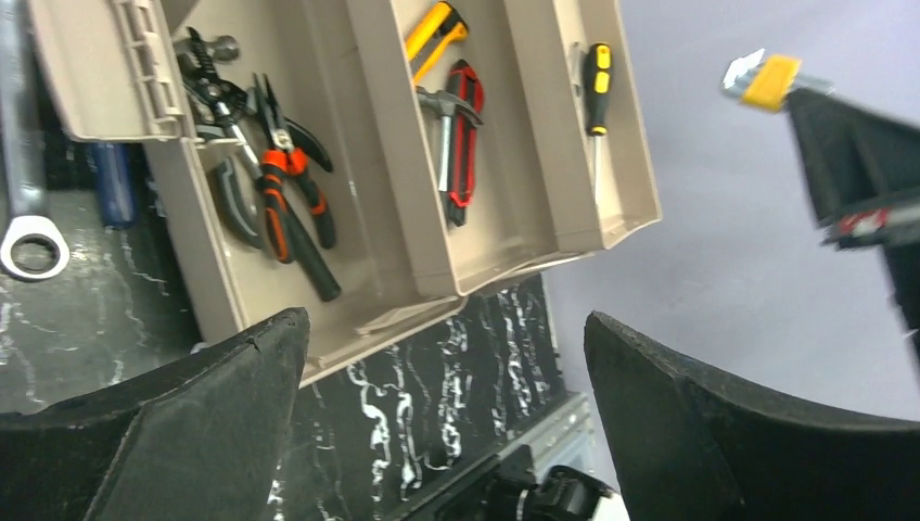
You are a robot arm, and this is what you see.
Q: Are my fingertips within 0.5 metres of the toolbox at column 535, row 205? Write 1 for yes and 0 for no.
A: 1
Q: Does the end effector need a leftward or rightward shift to align with the blue handle?
A: left
Q: How much left-right adjustment before the fingers are lined up with the silver wrench at column 29, row 228, in m?
A: 0.264 left
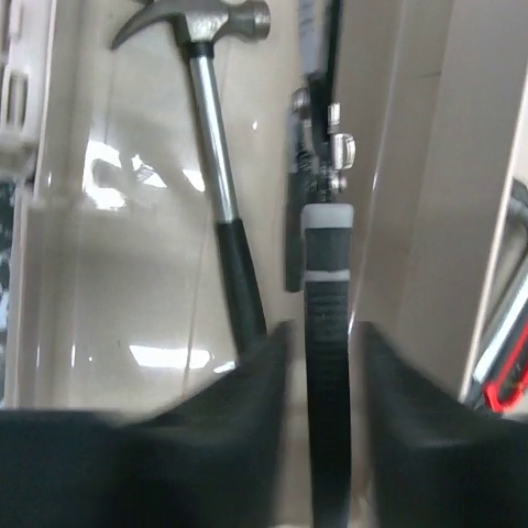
Q: Are my fingertips within 0.08 metres of the hammer at column 201, row 21? Write 1 for yes and 0 for no.
A: 0
